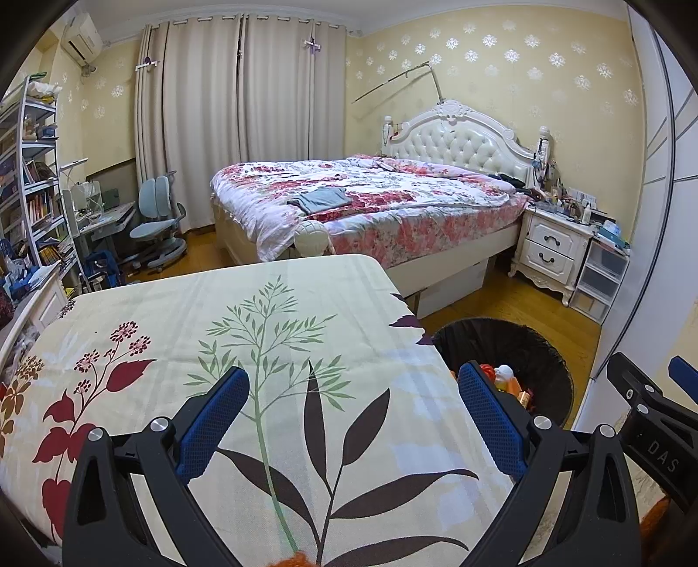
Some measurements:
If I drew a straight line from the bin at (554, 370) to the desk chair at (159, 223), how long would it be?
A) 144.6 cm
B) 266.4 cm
B
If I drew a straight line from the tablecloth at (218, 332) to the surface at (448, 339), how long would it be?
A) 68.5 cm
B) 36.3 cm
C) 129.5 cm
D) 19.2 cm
B
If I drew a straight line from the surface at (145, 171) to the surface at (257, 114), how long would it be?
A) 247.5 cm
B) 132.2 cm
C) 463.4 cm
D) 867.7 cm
B
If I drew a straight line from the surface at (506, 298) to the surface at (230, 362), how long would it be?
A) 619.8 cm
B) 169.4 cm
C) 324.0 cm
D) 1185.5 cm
B
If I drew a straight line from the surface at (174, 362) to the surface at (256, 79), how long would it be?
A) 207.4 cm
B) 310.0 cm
B
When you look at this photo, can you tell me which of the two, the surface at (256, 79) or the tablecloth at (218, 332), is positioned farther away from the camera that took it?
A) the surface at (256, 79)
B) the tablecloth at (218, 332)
A
